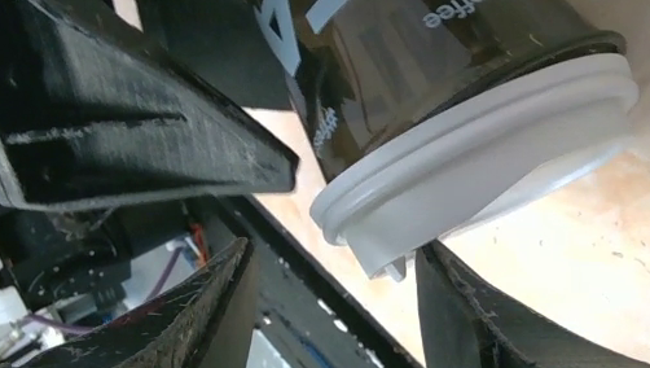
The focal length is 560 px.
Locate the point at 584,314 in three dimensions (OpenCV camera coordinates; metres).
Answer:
(0.096, 0.048, 0.203)

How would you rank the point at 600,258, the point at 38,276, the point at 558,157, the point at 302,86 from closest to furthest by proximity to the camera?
1. the point at 558,157
2. the point at 302,86
3. the point at 600,258
4. the point at 38,276

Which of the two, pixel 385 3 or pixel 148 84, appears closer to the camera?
pixel 385 3

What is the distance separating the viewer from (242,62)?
0.207 metres

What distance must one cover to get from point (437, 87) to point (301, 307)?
0.317 metres

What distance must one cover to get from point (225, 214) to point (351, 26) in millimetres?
326

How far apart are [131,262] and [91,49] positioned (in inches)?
13.66

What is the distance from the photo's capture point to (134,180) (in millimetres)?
170

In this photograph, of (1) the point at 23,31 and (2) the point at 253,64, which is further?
(2) the point at 253,64

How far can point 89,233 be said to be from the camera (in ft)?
1.410

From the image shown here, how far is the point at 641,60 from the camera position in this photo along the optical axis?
149mm

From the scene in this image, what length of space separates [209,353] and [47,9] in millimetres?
92

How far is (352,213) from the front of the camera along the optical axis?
0.121 metres

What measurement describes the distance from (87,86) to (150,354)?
10.3cm

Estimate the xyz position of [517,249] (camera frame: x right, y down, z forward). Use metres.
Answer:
(0.075, 0.026, 0.216)

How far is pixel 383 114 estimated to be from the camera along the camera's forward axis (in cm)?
11.9

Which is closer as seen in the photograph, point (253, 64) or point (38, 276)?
point (253, 64)

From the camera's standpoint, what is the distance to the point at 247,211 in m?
0.416

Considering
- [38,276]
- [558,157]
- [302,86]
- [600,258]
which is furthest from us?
[38,276]

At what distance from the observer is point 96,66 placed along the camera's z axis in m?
0.152

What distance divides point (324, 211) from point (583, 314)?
12.9cm

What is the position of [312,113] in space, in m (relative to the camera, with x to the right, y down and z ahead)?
(-0.003, -0.018, 0.140)

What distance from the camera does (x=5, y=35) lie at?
0.149 meters
